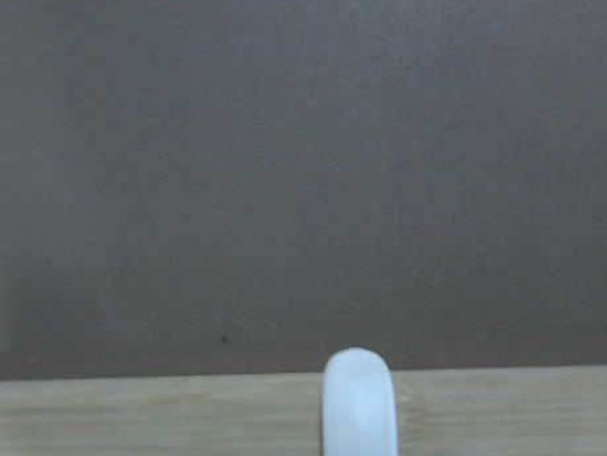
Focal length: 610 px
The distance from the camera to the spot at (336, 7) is 17.0 centimeters.
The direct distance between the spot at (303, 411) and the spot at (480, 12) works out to 11.6 centimeters.
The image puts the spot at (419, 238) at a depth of 16.7 centimeters.
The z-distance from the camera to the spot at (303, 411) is 14.9 centimeters.
